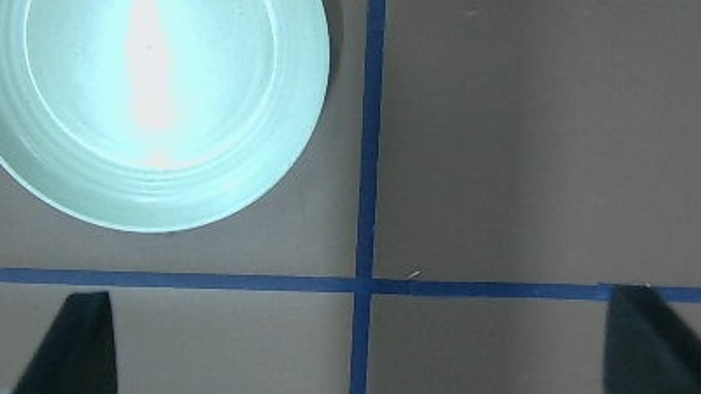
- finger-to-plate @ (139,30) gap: 31.0 cm
